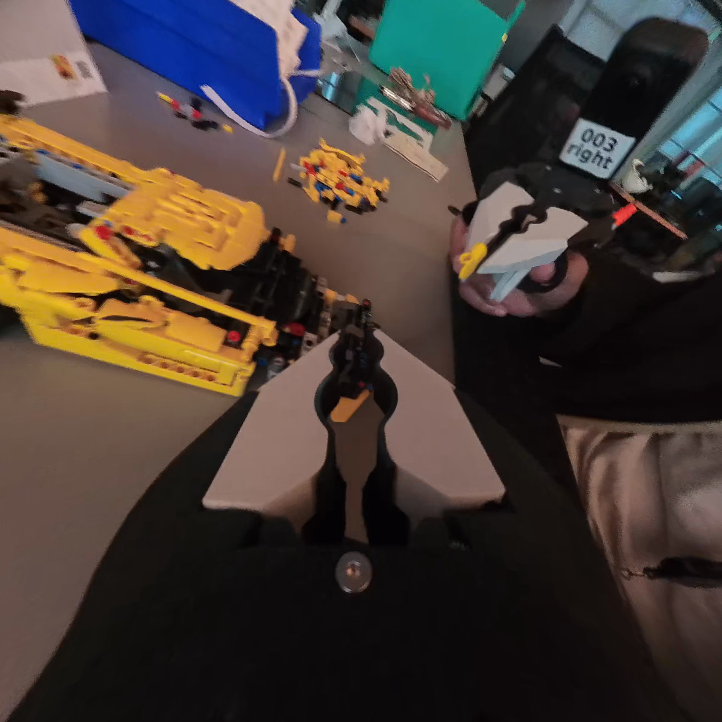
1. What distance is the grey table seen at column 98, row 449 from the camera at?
Close to 14.2cm.
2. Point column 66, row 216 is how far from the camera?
That's 15.7cm.
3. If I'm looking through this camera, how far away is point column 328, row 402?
Approximately 10.0cm.
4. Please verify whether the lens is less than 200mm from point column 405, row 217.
no
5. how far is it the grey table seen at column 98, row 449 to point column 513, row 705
I'd say 17.7cm.
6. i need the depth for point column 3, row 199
14.4cm, roughly.
